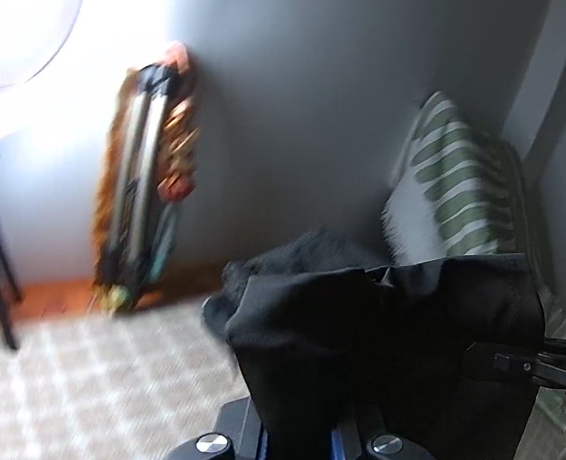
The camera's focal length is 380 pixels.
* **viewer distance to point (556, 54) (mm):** 875
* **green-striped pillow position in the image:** (452, 192)
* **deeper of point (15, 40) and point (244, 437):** point (15, 40)
